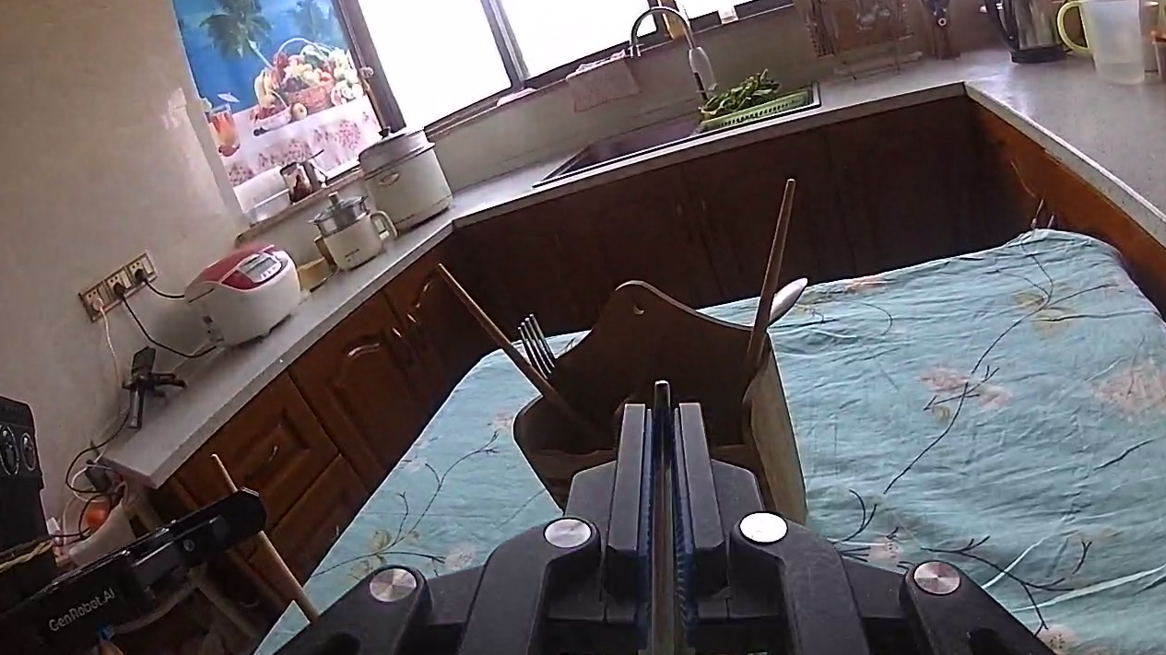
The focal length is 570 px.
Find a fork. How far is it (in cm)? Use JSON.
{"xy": [532, 349], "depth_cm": 35.8}
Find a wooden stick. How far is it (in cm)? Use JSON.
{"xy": [291, 586], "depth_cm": 17.0}
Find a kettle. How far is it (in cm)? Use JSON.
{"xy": [1018, 4], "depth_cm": 103.3}
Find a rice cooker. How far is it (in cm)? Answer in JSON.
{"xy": [240, 295], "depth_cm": 110.1}
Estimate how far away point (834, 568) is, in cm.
7.0
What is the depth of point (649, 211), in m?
1.44
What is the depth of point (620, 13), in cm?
195.0
